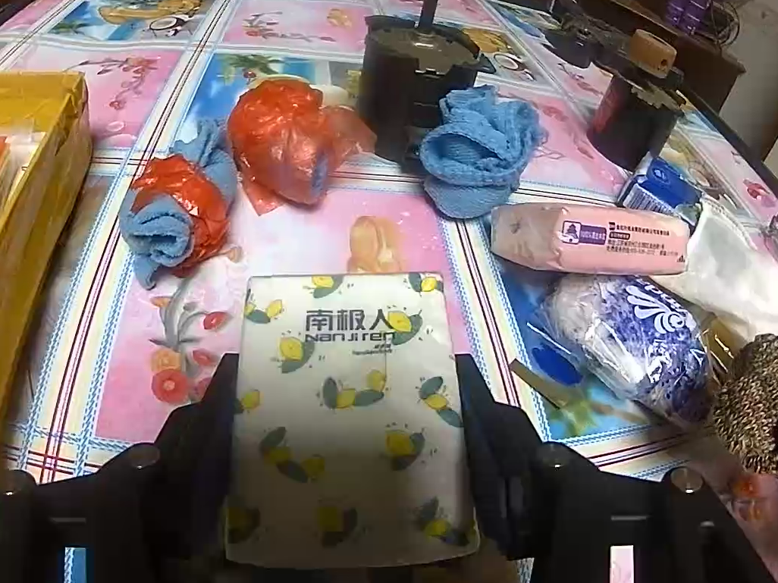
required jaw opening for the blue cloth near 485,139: 44 millimetres
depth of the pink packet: 152 millimetres
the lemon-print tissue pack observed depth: 96 millimetres
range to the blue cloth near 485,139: 188 millimetres
